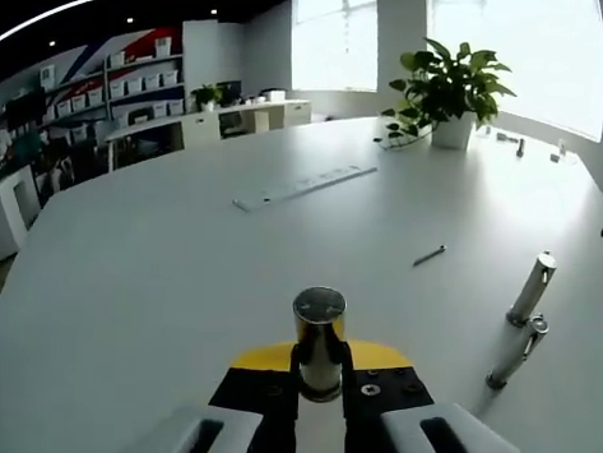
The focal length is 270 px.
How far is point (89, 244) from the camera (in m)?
0.30
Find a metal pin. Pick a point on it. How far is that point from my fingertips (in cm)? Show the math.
Where the fingertips would meet: pixel (323, 352), depth ≈ 11.6 cm
Metal pin: pixel (320, 313), depth ≈ 9.7 cm
Forward = object depth − fingertip depth = 9.7 − 11.6 = -1.9 cm
Right of the fingertips ≈ -0.2 cm
Down from the fingertips ≈ -2.6 cm
Straight-line distance = √(forward² + right² + down²) = √((-1.9)² + (-0.2)² + (-2.6)²) = 3.2 cm
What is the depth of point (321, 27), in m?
3.04
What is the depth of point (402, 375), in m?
0.08
